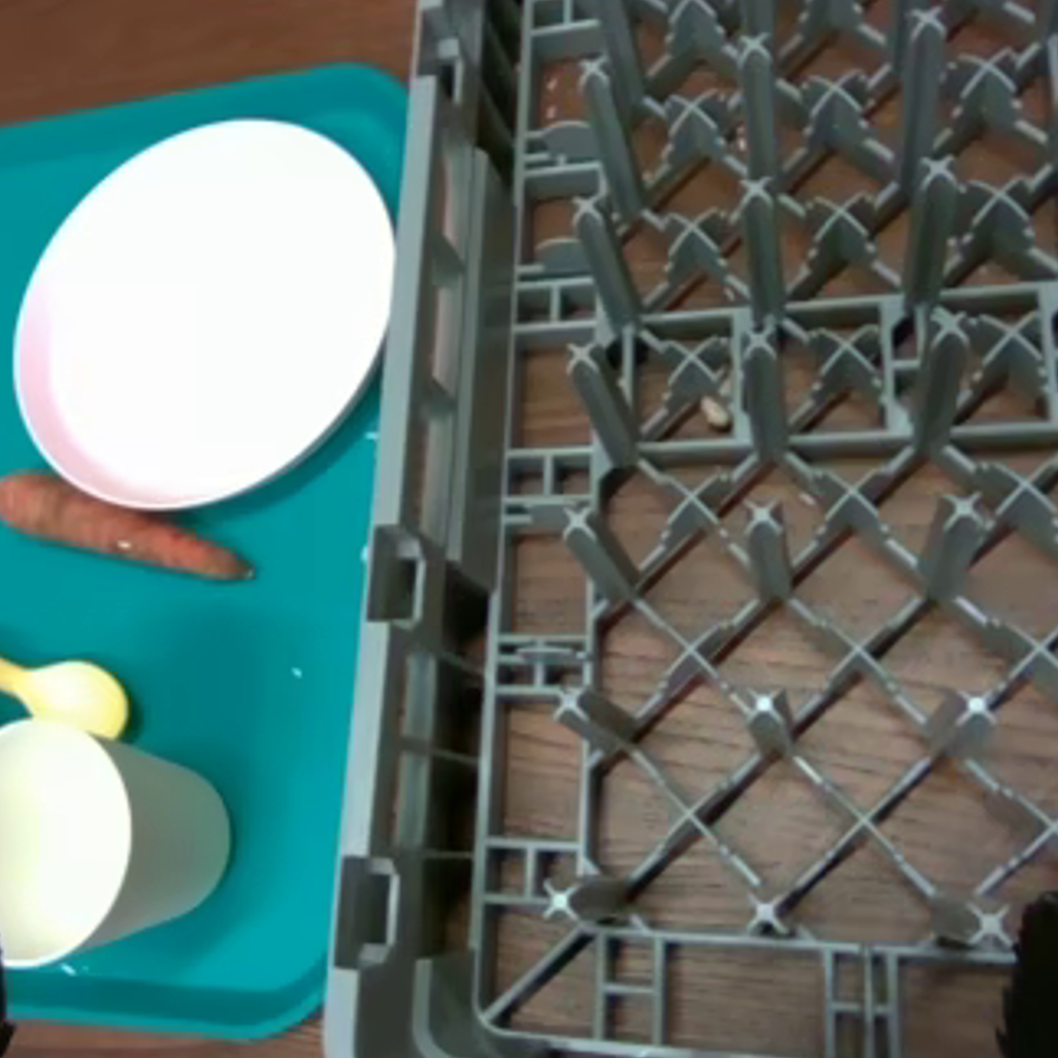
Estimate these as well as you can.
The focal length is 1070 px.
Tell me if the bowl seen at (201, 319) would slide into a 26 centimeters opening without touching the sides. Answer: Yep.
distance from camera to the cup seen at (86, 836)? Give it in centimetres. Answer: ~34.1 centimeters.
